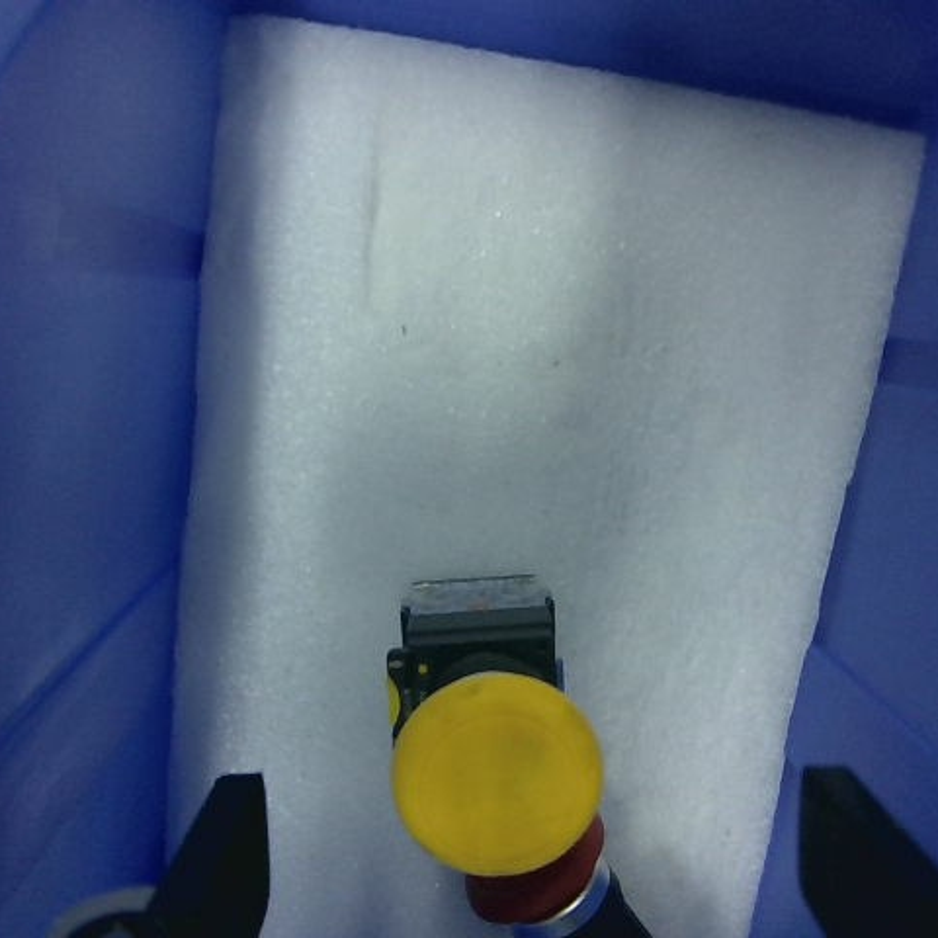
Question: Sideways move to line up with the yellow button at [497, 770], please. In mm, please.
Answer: Left by 5 millimeters.

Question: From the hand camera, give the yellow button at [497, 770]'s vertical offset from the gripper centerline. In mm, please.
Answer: Up by 4 millimeters.

